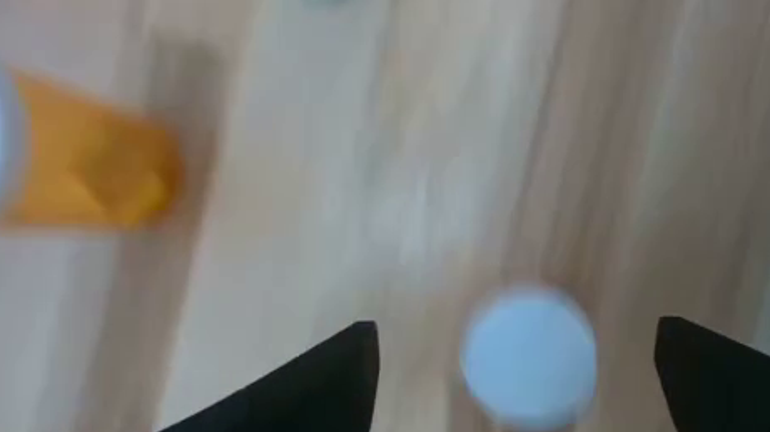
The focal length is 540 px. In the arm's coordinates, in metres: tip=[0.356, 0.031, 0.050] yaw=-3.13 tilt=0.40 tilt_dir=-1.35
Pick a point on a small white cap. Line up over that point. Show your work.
Small white cap: pixel (531, 341)
Spot straight below the gripper: (514, 342)
Gap right in the picture ≈ 0.003 m
Gap up in the picture ≈ 0.002 m
Picture right, in the arm's axes = (cos(yaw), sin(yaw)) = (cos(-3.13), sin(-3.13)) = (-1.000, -0.012)
Picture up, in the arm's axes = (-sin(yaw), cos(yaw)) = (0.012, -1.000)
Move = gap right × picture right + gap up × picture up = 0.003 × (-1.000, -0.012) + 0.002 × (0.012, -1.000) = (-0.003, -0.002) m
Target = tip + move = (0.356, 0.031) + (-0.003, -0.002) = (0.353, 0.029) m
Length of the move = √((-0.003)² + (-0.002)²) = 0.004 m
Lined up to begin with (within 0.02 m)? 0.004 < 0.02, so yes
